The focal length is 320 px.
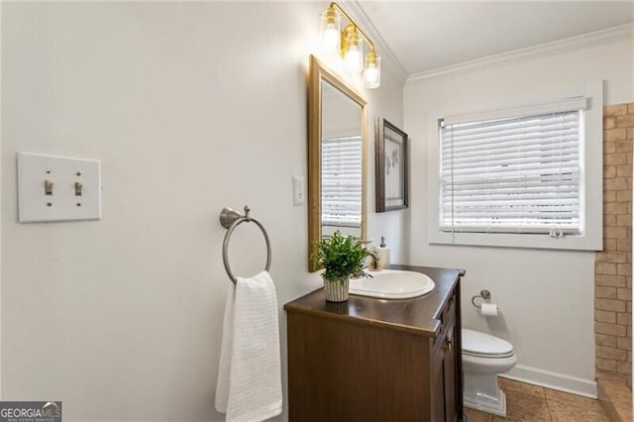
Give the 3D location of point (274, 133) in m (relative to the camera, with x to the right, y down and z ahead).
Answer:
(-0.15, -0.28, 1.18)

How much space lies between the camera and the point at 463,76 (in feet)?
8.11

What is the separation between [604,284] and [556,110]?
1172 millimetres

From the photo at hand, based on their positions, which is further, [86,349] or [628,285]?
[628,285]

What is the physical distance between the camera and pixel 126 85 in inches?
27.8

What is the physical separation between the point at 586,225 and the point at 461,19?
59.8 inches

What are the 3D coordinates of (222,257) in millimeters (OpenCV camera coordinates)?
(-261, 127, 894)

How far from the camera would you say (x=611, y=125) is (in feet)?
6.67

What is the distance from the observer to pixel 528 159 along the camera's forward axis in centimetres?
226

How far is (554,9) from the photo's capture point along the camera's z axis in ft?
5.86

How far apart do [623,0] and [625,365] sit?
83.9 inches

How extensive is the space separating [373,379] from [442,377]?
1.26 feet

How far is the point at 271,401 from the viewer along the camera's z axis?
2.97ft

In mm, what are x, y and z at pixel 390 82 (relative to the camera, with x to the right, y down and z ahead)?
(548, -953, 2402)

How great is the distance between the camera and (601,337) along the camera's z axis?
2.09 metres

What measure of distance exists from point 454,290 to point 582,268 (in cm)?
115

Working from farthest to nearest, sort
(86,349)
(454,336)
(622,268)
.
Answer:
(622,268), (454,336), (86,349)

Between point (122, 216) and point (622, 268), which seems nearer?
point (122, 216)

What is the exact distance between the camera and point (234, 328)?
83 cm

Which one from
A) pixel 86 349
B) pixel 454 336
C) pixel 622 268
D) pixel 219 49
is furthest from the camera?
pixel 622 268

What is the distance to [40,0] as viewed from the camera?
1.89 feet

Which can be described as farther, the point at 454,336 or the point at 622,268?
the point at 622,268

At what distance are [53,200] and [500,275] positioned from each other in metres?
2.60
